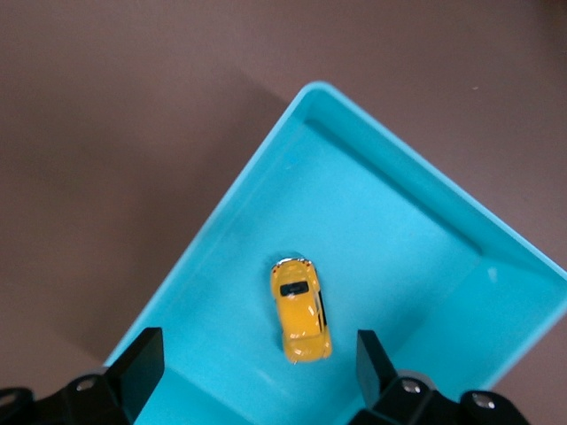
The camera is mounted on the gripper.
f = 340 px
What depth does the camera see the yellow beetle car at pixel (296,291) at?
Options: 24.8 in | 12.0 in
12.0 in
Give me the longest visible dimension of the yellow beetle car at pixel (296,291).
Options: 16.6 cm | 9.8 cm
9.8 cm
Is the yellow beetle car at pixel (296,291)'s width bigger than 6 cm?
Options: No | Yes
No
